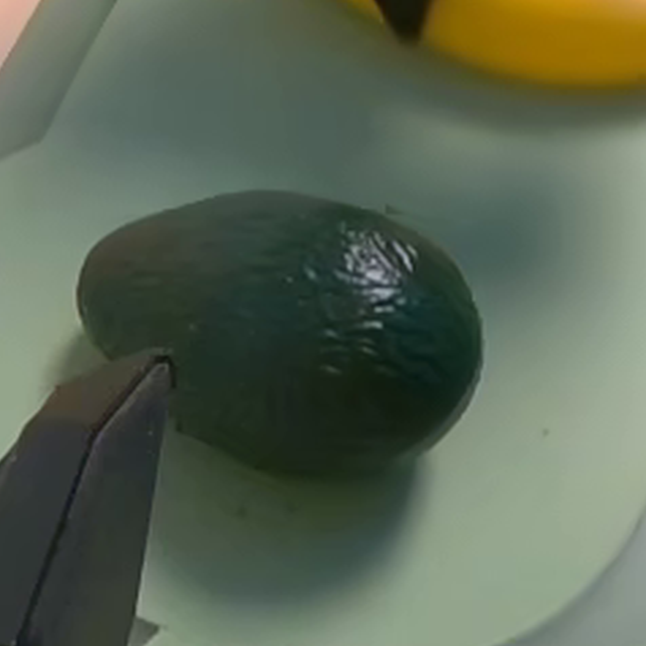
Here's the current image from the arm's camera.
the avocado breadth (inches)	2.2
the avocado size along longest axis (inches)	3.4
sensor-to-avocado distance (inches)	8.0
